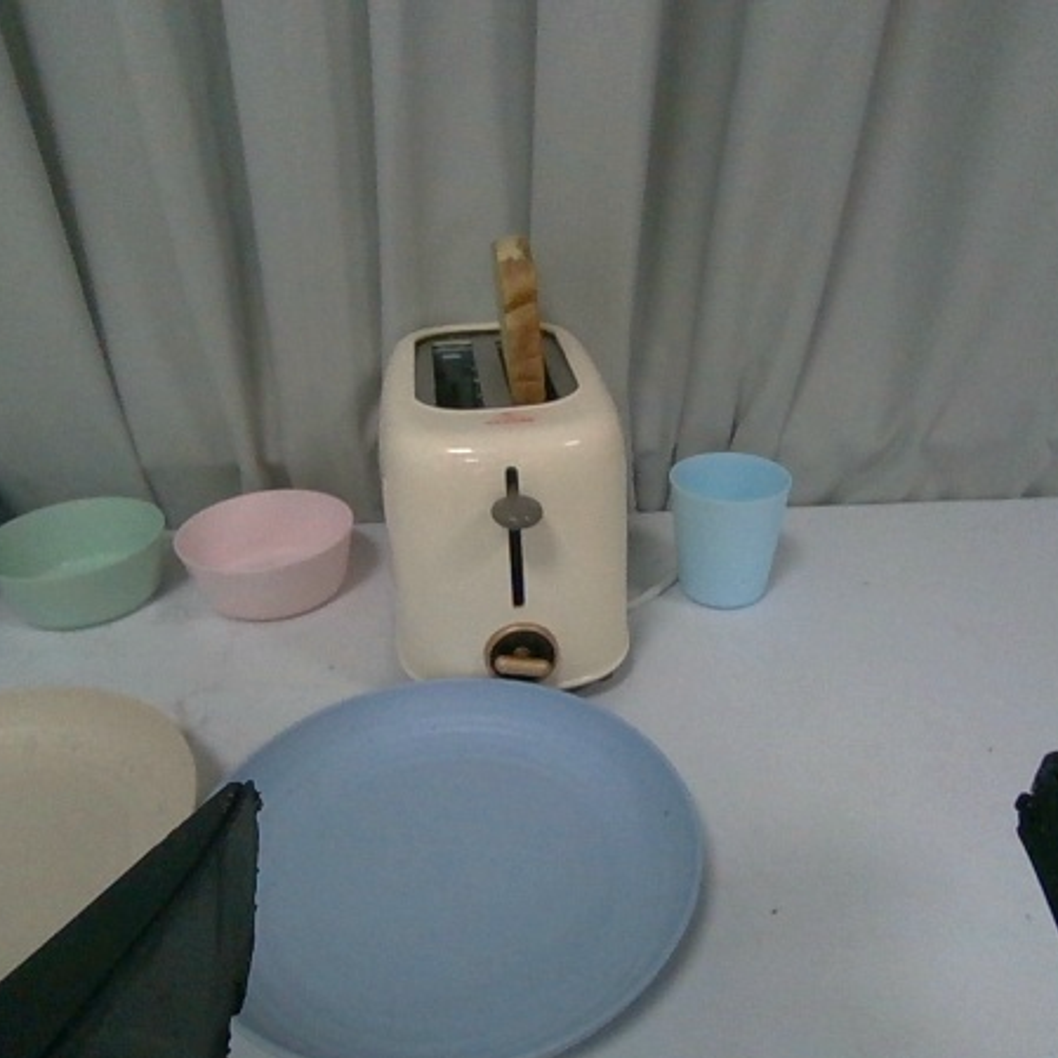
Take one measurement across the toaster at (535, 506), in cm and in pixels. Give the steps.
Actual size ≈ 12.5 cm
Endpoints: (385, 508), (626, 505)
Size in pixels = sqrt((626 - 385)^2 + (508 - 505)^2) = 241 px
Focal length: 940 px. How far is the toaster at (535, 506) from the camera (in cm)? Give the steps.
Distance from the camera = focal length * actual size / size in pixels = 940 * 12.5 / 241 = 48.8 cm
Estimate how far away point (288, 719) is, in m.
0.531
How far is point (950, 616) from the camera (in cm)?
60.0
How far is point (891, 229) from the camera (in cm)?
61.0
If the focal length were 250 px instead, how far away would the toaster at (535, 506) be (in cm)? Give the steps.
Distance from the camera = focal length * actual size / size in pixels = 250 * 12.5 / 241 = 13.0 cm
